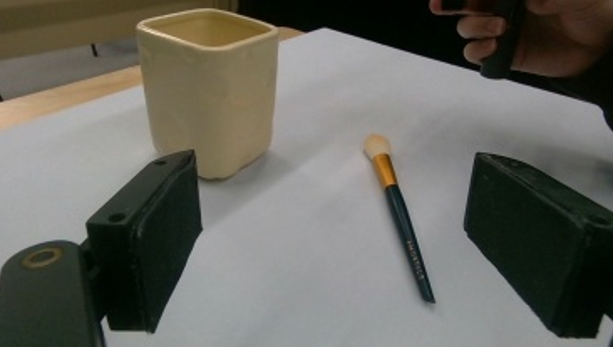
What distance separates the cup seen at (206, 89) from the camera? 0.240 m.
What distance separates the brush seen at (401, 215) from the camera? 0.273 m.
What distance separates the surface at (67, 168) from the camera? 0.289 m.
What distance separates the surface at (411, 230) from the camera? 0.262 m.
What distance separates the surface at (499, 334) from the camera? 0.216 m.
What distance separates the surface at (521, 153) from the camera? 0.387 m.
